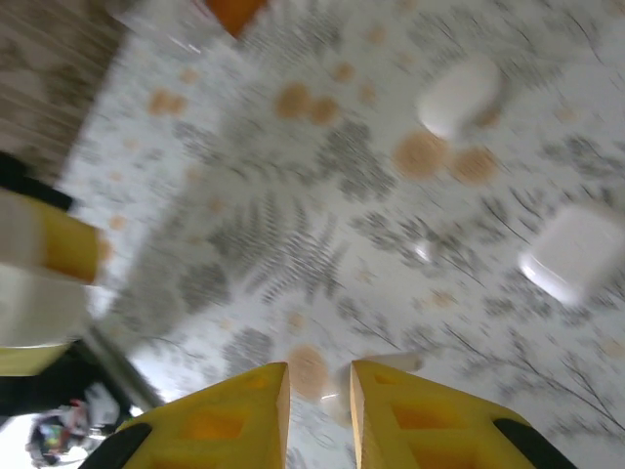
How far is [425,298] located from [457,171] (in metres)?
0.10

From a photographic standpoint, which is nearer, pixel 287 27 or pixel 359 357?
pixel 359 357

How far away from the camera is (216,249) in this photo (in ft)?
1.26

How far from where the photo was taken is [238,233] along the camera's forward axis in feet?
1.23

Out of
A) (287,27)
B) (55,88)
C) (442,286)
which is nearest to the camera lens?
(442,286)

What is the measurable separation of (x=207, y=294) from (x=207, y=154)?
0.15 meters

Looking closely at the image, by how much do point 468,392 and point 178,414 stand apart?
229mm

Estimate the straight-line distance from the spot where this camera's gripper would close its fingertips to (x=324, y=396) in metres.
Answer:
0.22

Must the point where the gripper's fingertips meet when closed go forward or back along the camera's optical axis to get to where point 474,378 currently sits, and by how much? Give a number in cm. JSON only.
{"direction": "forward", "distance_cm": 15.2}

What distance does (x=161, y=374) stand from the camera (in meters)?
0.39

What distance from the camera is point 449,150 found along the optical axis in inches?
11.25

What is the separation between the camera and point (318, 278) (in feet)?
1.04

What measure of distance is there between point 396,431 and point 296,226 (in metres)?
0.28

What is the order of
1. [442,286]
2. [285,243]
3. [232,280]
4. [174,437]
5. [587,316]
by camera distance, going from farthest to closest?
[232,280] > [285,243] > [442,286] > [587,316] > [174,437]

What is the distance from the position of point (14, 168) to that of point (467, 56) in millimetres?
304

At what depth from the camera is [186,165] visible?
17.10 inches

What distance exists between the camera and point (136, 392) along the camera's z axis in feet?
1.31

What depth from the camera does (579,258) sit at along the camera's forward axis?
21.3 centimetres

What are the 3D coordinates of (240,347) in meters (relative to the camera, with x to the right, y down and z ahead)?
(-0.067, 0.102, 0.343)

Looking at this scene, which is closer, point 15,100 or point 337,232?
point 337,232

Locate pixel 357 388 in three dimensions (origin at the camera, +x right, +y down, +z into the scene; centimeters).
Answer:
(0.9, 3.2, 8.0)

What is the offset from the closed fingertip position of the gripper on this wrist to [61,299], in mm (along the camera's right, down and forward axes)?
(-75, -17, 16)

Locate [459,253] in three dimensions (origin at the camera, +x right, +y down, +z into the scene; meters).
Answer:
(0.101, 0.014, 0.267)

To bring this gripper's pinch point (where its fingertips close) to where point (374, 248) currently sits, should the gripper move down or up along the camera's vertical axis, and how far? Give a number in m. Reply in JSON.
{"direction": "up", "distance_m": 0.024}

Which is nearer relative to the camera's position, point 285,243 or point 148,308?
point 285,243

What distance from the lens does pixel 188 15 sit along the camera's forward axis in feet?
1.38
